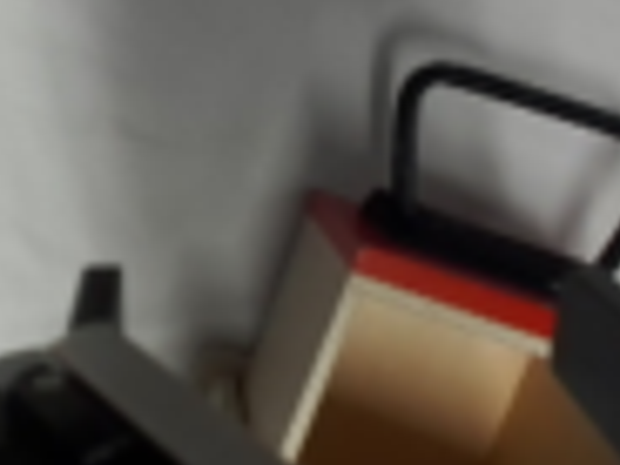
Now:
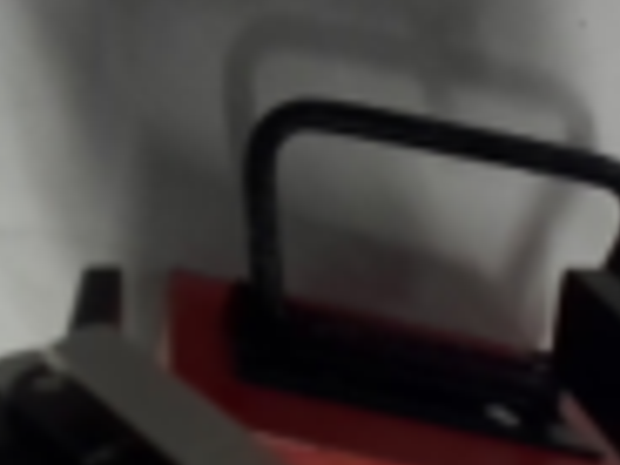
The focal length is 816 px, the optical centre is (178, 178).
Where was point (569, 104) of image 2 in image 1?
[615, 88]
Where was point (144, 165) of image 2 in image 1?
[308, 107]
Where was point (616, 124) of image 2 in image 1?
out of view
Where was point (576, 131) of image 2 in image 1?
out of view
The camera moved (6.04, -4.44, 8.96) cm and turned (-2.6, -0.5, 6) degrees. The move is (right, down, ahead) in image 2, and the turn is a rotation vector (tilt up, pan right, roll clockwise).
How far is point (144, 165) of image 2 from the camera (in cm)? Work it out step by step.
In image 1: (308, 107)
Lens distortion: small
With the camera's turn undone = (308, 107) rotated by (2.6, 0.5, -6) degrees = (306, 56)
Parallax in x = 306 - 144 = 162 px
Pixels from centre = 306 - 178 = 128 px
Depth = (focal length · move right - pixels from centre · move ahead) / parallax = (816 · 6.04 - 128 · 8.96) / 162 = (4928.64 - 1146.88) / 162 = 3781.76 / 162 = 23.3 cm
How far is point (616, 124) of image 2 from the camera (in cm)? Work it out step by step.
In image 1: out of view, so can't triangulate
Depth ≈ 22.9 cm
